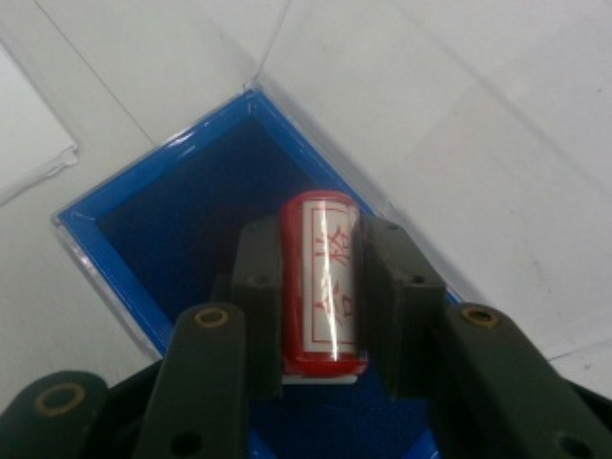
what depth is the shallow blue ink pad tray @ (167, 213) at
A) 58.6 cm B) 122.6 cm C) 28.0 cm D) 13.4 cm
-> D
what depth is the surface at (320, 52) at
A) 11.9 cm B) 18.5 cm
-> B
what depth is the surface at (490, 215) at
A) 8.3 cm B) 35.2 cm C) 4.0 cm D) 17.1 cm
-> D
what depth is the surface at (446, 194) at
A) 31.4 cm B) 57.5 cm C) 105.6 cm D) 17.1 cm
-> D
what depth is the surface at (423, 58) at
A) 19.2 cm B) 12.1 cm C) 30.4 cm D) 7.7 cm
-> A
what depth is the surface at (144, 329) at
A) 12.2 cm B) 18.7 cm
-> A
